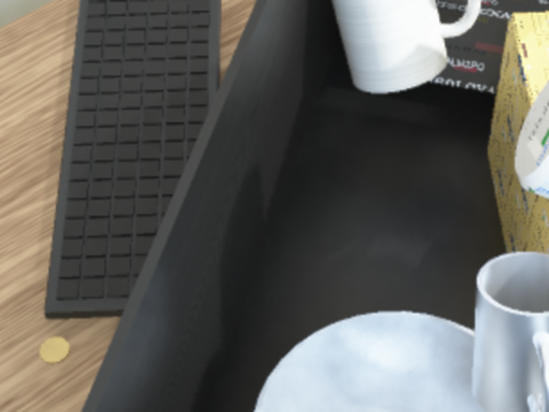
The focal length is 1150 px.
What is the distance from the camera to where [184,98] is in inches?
38.73

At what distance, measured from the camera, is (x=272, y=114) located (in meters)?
0.839

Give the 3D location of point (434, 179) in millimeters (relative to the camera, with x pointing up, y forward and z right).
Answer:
(22, 936, 131)

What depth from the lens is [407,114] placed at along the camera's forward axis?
38.58 inches

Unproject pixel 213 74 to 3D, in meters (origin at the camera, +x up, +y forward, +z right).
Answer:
(0.114, 1.003, -0.053)

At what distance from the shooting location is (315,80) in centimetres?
97.1

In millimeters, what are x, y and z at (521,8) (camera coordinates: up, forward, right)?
(162, 938, 201)

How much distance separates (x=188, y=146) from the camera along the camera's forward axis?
3.119ft

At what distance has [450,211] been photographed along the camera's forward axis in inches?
36.06

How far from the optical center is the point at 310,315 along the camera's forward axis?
863 millimetres

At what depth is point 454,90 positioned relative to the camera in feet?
3.260

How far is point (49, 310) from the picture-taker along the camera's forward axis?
865 mm
